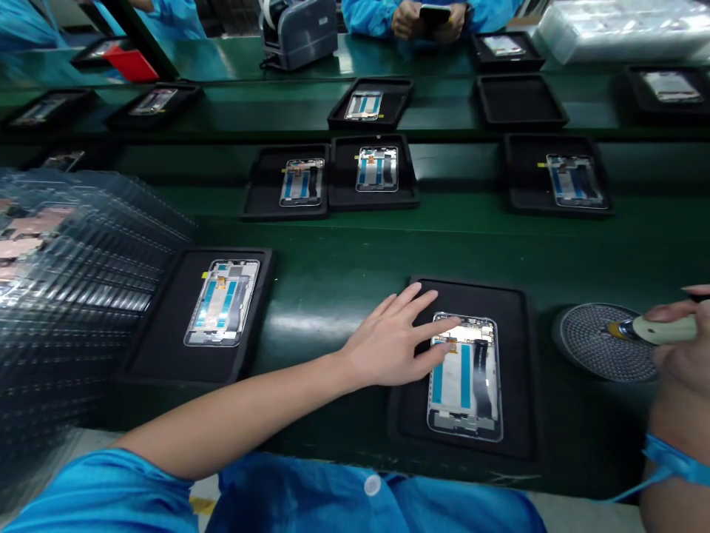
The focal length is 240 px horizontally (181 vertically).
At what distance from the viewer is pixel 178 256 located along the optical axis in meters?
0.367

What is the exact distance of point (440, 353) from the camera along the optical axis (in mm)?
270

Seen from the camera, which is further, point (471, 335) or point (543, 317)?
point (543, 317)

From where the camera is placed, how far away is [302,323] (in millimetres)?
322

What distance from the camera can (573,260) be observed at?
0.357 meters

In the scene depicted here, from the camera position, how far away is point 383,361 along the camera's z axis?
0.243 meters

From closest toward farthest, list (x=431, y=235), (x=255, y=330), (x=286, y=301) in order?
(x=255, y=330) → (x=286, y=301) → (x=431, y=235)

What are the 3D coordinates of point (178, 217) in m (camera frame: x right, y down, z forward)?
(-0.283, -0.105, 0.371)

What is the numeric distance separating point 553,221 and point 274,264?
1.490ft

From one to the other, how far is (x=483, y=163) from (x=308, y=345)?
1.801 ft

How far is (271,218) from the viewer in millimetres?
406

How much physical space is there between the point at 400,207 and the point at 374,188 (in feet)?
0.224

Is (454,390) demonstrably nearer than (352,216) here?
Yes

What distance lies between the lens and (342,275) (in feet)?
1.167

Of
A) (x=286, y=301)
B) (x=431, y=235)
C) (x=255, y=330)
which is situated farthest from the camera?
(x=431, y=235)

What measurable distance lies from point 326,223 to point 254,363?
0.966 feet

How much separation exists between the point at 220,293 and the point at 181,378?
0.464ft

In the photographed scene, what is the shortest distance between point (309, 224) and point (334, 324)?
0.220 meters

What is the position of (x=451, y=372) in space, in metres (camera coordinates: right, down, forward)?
(0.112, 0.164, 0.277)

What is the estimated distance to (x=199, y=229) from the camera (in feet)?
1.319

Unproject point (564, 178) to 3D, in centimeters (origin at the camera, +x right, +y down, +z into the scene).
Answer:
(36.3, -20.3, 42.2)

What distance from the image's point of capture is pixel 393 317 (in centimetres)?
28.4
